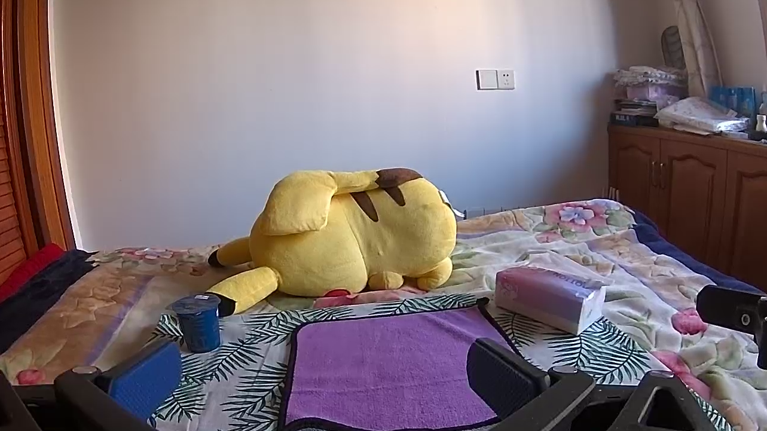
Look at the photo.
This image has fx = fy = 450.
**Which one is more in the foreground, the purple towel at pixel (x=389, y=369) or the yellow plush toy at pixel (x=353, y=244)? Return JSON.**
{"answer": "purple towel"}

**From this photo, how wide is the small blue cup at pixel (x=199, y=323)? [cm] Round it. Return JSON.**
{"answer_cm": 6}

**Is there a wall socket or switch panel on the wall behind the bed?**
Yes, there is a white panel on the wall.

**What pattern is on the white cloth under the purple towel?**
Green leaves

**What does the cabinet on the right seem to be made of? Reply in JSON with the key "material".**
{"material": "wood"}

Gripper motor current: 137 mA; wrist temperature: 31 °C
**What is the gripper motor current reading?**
137 mA

